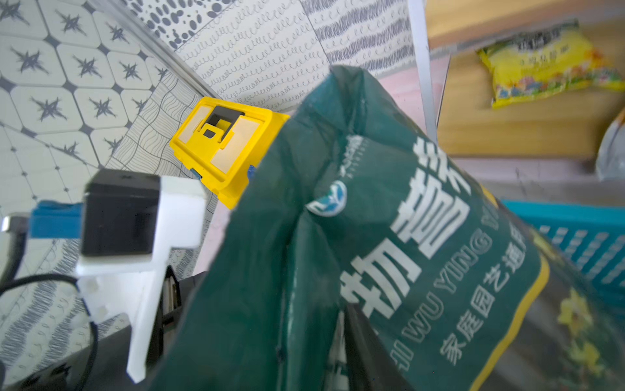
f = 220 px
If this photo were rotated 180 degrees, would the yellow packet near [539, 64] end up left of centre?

yes

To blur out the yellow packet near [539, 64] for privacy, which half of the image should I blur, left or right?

right

